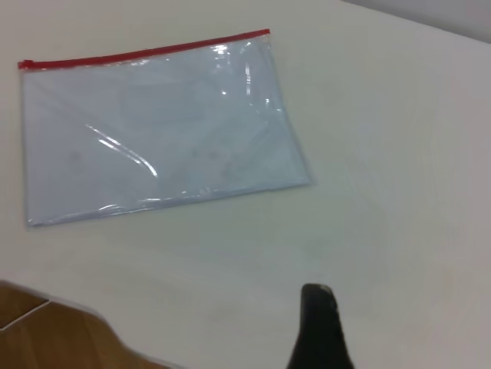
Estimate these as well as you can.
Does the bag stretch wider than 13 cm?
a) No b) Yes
b)
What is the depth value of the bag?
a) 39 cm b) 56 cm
b)
